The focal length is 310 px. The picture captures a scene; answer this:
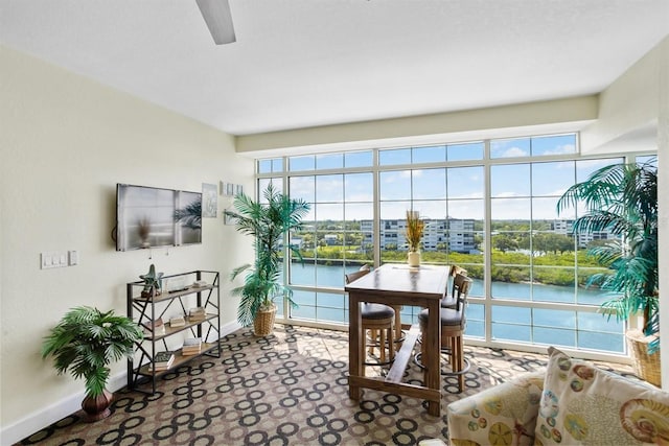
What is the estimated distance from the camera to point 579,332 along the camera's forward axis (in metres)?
3.53

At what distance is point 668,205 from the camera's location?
2111 mm

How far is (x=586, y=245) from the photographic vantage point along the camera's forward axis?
3512 mm

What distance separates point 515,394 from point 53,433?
3.10m

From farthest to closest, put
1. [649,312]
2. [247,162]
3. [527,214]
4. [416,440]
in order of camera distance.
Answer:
[247,162] → [527,214] → [649,312] → [416,440]

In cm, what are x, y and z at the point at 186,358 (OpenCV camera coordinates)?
(-149, 137, 314)

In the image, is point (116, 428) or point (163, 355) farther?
point (163, 355)

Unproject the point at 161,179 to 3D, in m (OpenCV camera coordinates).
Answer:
(-1.86, -0.47, 3.36)

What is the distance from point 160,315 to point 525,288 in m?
4.12

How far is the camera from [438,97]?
3156 millimetres

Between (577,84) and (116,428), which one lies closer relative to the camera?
(116,428)

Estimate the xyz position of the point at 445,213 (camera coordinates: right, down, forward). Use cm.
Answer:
(143, -12, 401)

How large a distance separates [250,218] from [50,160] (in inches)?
86.9

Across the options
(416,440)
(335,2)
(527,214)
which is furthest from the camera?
(527,214)

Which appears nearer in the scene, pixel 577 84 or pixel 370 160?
pixel 577 84

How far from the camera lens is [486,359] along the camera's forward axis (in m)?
3.38

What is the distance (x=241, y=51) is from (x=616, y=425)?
9.28 feet

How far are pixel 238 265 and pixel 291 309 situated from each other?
1022 millimetres

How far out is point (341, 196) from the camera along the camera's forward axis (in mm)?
4480

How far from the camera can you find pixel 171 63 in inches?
96.5

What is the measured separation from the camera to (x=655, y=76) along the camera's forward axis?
7.34ft

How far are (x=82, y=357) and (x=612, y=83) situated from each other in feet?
16.1

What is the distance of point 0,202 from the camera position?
2.15 metres
